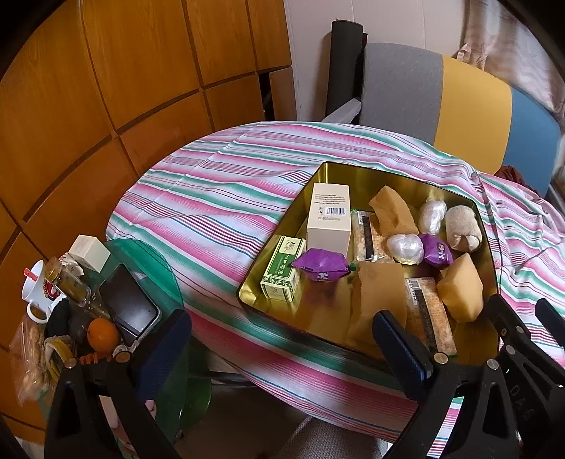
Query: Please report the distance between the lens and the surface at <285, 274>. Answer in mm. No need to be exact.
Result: The surface at <285, 274> has a depth from the camera of 220 millimeters.
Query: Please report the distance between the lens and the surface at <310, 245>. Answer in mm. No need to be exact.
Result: The surface at <310, 245> has a depth from the camera of 247 millimeters.
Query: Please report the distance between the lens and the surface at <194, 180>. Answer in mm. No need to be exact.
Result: The surface at <194, 180> has a depth from the camera of 434 millimeters.
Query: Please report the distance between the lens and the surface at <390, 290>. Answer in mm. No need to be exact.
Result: The surface at <390, 290> has a depth from the camera of 173 millimeters.
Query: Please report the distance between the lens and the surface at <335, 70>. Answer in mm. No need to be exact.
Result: The surface at <335, 70> has a depth from the camera of 800 millimeters.
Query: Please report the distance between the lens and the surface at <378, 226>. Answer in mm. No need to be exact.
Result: The surface at <378, 226> has a depth from the camera of 263 millimeters.
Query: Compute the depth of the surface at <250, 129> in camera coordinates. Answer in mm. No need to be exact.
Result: The scene depth at the surface at <250, 129> is 587 millimeters.
